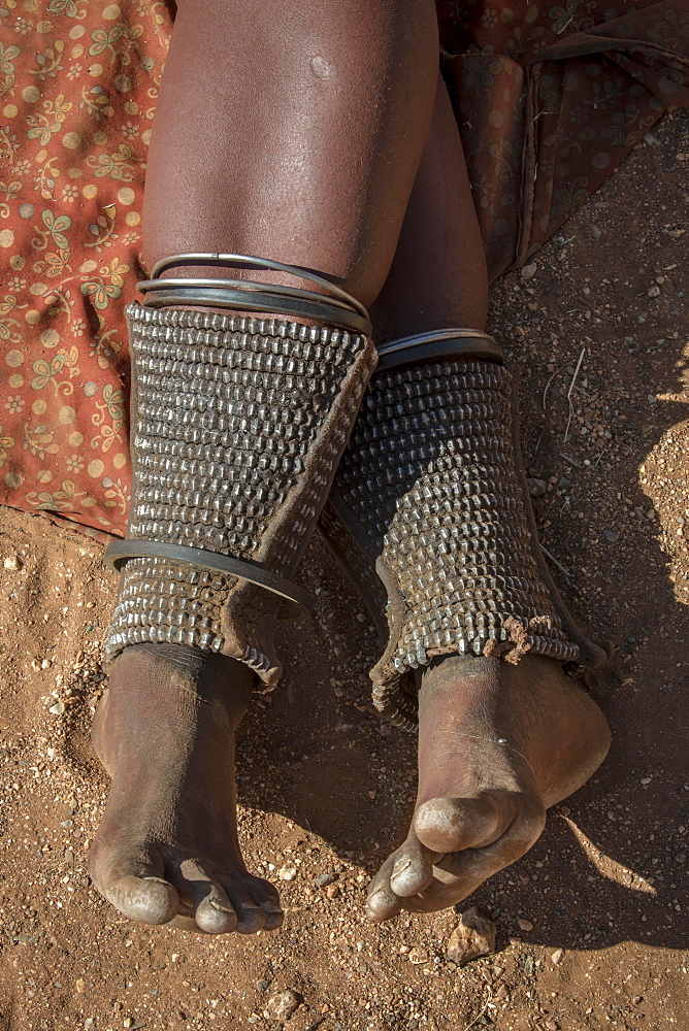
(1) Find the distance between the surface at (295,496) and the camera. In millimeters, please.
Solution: Close to 621 millimetres.
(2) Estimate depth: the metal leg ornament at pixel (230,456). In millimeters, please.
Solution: Depth: 613 millimetres.
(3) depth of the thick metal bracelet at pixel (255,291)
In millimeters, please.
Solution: It's about 610 millimetres away.
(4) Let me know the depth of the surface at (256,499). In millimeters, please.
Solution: About 617 millimetres.
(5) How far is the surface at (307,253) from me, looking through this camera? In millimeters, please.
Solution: 615 millimetres or so.
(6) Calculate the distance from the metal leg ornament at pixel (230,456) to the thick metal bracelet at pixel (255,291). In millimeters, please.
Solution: Around 83 millimetres, point to point.
